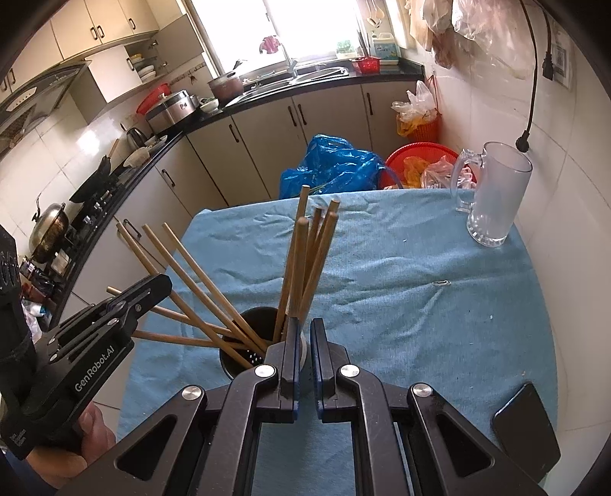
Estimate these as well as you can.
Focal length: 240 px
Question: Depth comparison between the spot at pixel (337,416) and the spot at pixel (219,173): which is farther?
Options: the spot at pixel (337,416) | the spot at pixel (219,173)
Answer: the spot at pixel (219,173)

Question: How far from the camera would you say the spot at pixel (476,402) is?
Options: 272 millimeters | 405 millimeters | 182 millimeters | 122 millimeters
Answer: 182 millimeters

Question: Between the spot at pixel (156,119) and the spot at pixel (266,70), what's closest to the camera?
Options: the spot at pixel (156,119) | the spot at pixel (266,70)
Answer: the spot at pixel (156,119)

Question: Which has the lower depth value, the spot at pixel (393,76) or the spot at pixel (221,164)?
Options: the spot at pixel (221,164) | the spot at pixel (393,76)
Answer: the spot at pixel (393,76)

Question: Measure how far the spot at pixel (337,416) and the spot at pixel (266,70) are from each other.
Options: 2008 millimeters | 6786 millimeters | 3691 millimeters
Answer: 2008 millimeters

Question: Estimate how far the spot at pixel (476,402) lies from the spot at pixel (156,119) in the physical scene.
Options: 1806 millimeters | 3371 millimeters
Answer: 1806 millimeters

